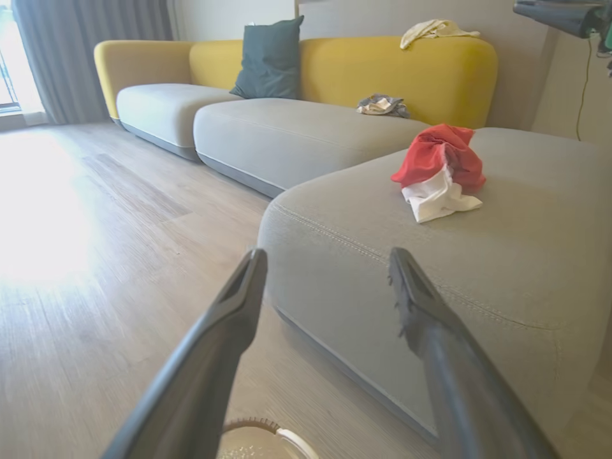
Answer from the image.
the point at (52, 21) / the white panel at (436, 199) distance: 332.8 cm
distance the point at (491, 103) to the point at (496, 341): 125.4 cm
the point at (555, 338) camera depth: 31.7 cm
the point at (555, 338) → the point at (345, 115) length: 100.8 cm
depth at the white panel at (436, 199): 45.9 cm
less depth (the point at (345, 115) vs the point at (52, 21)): the point at (345, 115)
